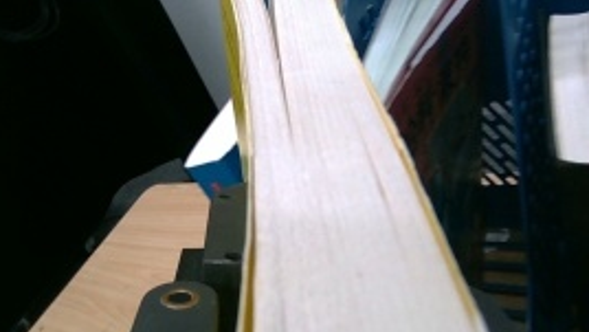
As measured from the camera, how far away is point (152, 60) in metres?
1.62

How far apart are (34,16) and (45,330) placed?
4.045 feet

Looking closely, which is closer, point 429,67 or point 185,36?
point 429,67

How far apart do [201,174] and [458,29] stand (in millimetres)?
177

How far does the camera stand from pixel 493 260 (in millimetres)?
434

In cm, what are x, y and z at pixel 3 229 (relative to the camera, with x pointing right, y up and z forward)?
(-92.3, -20.1, 141.8)

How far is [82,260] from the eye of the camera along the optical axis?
5.596 ft

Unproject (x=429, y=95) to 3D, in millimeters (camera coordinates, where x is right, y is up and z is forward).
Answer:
(74, 38, 274)

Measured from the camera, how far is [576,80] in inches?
9.68

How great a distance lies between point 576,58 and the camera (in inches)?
10.28

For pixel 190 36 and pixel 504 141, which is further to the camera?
pixel 190 36

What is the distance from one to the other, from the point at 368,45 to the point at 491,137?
0.508ft

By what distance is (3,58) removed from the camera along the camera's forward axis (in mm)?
1413

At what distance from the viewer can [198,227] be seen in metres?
0.66

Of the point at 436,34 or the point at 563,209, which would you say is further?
the point at 436,34

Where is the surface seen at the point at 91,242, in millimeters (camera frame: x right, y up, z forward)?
(-779, -294, 1749)

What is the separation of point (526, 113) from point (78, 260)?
173.5cm

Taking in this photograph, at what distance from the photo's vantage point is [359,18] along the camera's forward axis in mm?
302

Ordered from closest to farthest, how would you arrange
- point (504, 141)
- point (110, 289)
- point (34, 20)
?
1. point (504, 141)
2. point (110, 289)
3. point (34, 20)

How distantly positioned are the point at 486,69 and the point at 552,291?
0.16m

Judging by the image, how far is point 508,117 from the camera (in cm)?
38.4

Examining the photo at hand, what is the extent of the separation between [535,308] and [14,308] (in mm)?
1610

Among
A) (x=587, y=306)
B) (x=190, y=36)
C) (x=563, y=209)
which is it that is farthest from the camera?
(x=190, y=36)
